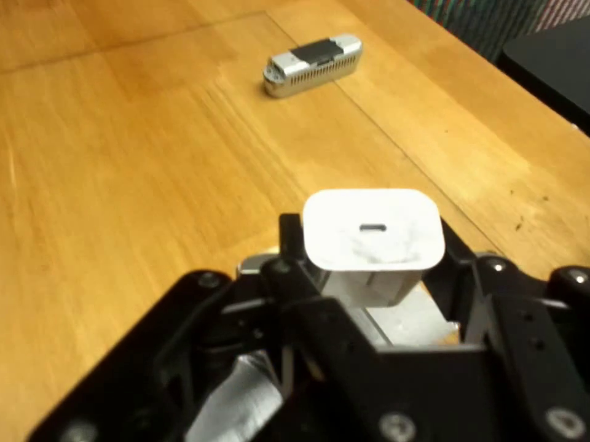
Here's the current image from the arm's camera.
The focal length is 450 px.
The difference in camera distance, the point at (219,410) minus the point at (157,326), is 109 mm.
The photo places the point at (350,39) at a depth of 367 mm.
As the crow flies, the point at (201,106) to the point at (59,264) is 156 mm.
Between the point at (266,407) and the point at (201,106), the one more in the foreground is the point at (266,407).
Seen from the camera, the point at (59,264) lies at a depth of 248 mm.
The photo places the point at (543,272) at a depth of 273 mm.
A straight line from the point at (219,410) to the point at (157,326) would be 127 mm long.
